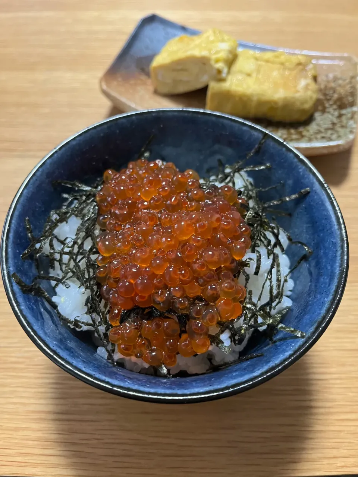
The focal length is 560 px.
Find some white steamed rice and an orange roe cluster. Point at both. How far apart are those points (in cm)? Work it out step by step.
White steamed rice: at (194, 363), depth ≈ 19.3 cm
Orange roe cluster: at (169, 257), depth ≈ 17.8 cm
Difference across the image ≈ 3.8 cm
Depth difference = 19.3 - 17.8 = 1.5 cm
Straight-line distance = sqrt(difference across the image^2 + depth difference^2) = sqrt(3.8^2 + 1.5^2) = 4.1 cm
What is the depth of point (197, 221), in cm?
18.2
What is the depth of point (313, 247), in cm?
19.8
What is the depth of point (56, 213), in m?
0.211
